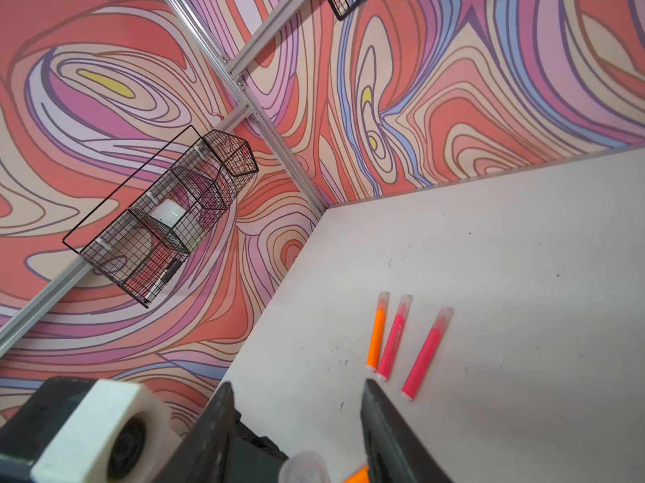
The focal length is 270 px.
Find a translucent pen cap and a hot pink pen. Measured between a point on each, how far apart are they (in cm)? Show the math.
Translucent pen cap: at (406, 299), depth ≈ 45.8 cm
Hot pink pen: at (420, 368), depth ≈ 36.9 cm
Gap across the image ≈ 7.2 cm
Depth gap = 45.8 - 36.9 = 8.9 cm
Distance = √(gap across the image² + depth gap²) = √(7.2² + 8.9²) = 11.4 cm
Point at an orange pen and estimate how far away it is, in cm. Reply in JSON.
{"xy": [377, 336], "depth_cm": 44.2}
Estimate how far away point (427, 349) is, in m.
0.378
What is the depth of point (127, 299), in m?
0.584
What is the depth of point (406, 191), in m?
0.711
